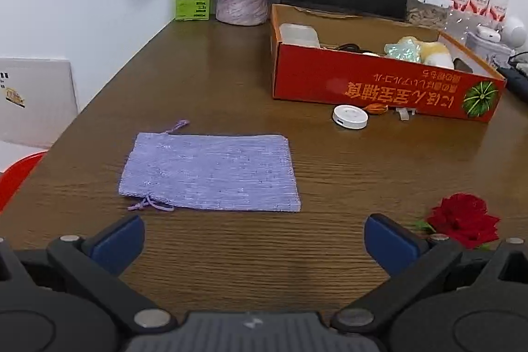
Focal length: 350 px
To reach the purple pouch, does the red box at (388, 90) need to go left or right, judging by the image?
Left

Which horizontal direction in the frame leads the purple pouch to the white disc?
Right

In the image, does the red flower appear up or down from the white disc?
Down

For moving the purple pouch to the white disc, state the direction in the image: up or down.
Up

Against the red box at (388, 90) as a reference, what is the depth of the red flower relative to the camera? Answer farther or closer.
Closer

